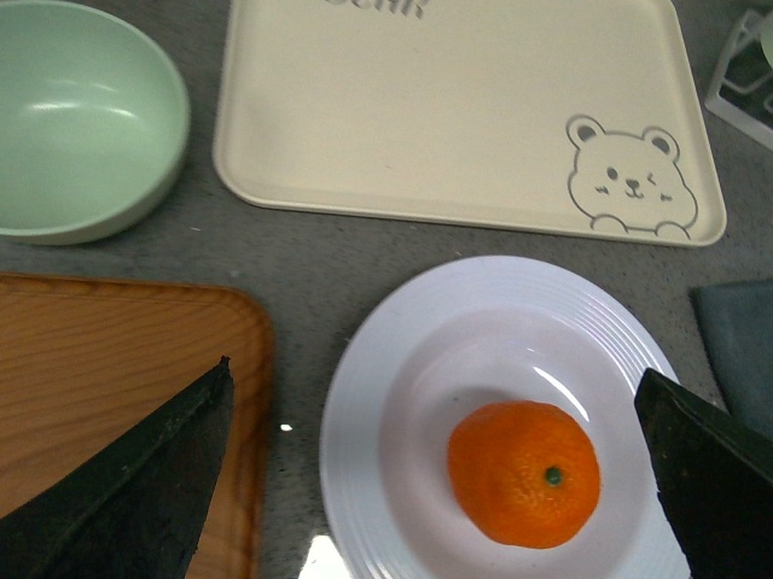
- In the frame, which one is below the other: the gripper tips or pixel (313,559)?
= pixel (313,559)
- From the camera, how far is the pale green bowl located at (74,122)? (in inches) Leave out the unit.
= 11.3
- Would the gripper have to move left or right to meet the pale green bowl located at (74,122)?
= left
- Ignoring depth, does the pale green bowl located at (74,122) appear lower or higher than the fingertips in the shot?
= higher
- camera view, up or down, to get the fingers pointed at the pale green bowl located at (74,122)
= up
